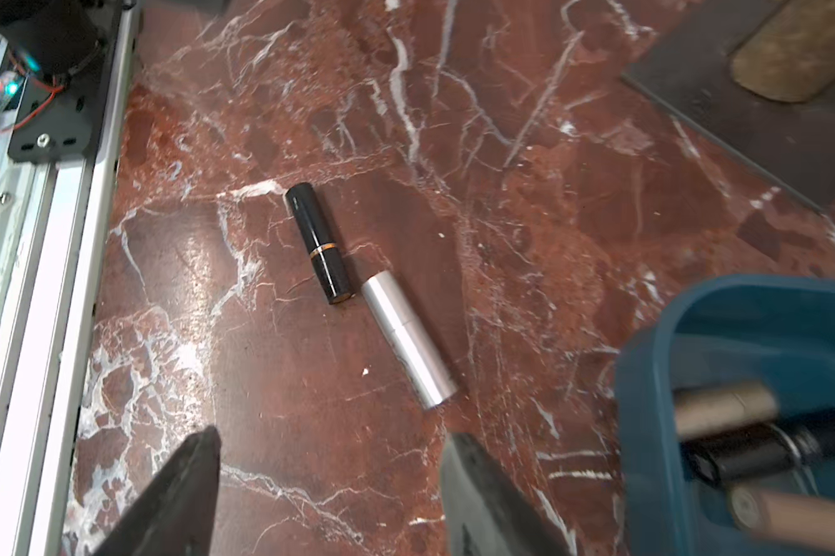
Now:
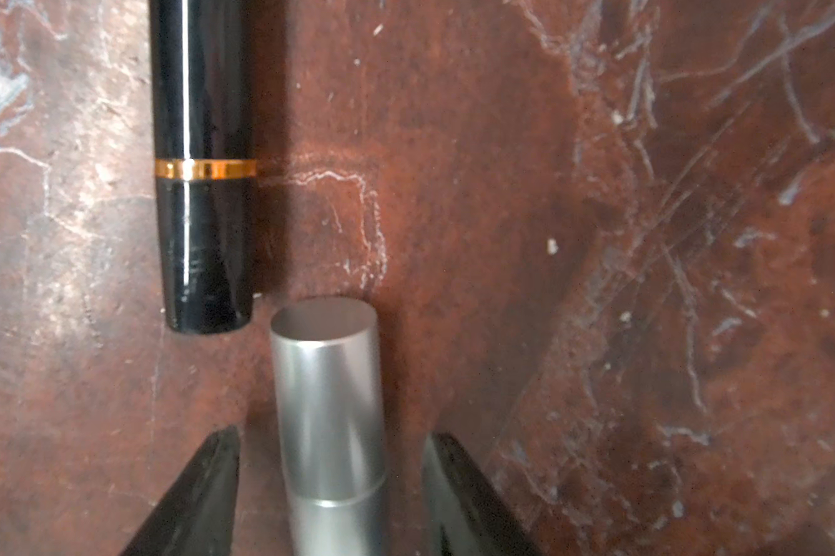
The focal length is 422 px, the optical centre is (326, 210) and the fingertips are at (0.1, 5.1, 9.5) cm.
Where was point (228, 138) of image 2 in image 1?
[327, 238]
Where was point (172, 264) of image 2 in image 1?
[324, 278]
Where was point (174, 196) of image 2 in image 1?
[318, 258]
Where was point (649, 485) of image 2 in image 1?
[534, 301]
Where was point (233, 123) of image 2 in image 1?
[327, 238]
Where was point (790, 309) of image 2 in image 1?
[533, 217]
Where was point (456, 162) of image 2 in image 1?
[397, 225]
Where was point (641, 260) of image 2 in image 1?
[473, 226]
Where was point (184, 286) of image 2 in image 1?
[329, 283]
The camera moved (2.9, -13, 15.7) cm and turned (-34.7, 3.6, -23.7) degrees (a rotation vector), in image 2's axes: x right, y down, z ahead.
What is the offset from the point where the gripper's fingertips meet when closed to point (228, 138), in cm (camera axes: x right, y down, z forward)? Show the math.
In image 1: (327, 238)
Lens distortion: small
With the camera's turn undone = (327, 238) rotated by (34.7, -3.6, 23.7) degrees = (345, -43)
Disparity in y = -43 - 138 = -181 px
Pixels from centre = -43 - 210 = -253 px
Depth = (focal length · move down - pixels from centre · move ahead) / disparity = (422 · (-13) - (-253) · 15.7) / (-181) = (-5486 - (-3972.1)) / (-181) = -1513.9 / (-181) = 8.4 cm
Right of the camera = (x - centre x) · depth / focal length = (228 - 326) · 8.4 / 422 = -2.0 cm
Down from the camera = (y - centre y) · depth / focal length = (138 - 210) · 8.4 / 422 = -1.4 cm
Offset = (right, down, depth) - fingertips = (-2.0, -1.4, 8.4) - (0.1, 5.1, 9.5) = (-2.1, -6.5, -1.1) cm
If I closed now, would that point be between the fingertips? no
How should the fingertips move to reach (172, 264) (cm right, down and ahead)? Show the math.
In image 1: (324, 278)
Lens distortion: small
With the camera's turn undone = (324, 278) rotated by (34.7, -3.6, 23.7) degrees = (323, 3)
Disparity in y = 3 - 264 = -261 px
Pixels from centre = 3 - 210 = -207 px
Depth = (focal length · move down - pixels from centre · move ahead) / disparity = (422 · (-13) - (-207) · 15.7) / (-261) = (-5486 - (-3249.9)) / (-261) = -2236.1 / (-261) = 8.6 cm
Right of the camera = (x - centre x) · depth / focal length = (172 - 326) · 8.6 / 422 = -3.1 cm
Down from the camera = (y - centre y) · depth / focal length = (264 - 210) · 8.6 / 422 = 1.1 cm
Offset = (right, down, depth) - fingertips = (-3.1, 1.1, 8.6) - (0.1, 5.1, 9.5) = (-3.2, -4.0, -0.9) cm
If I closed now, would that point be between the fingertips? no
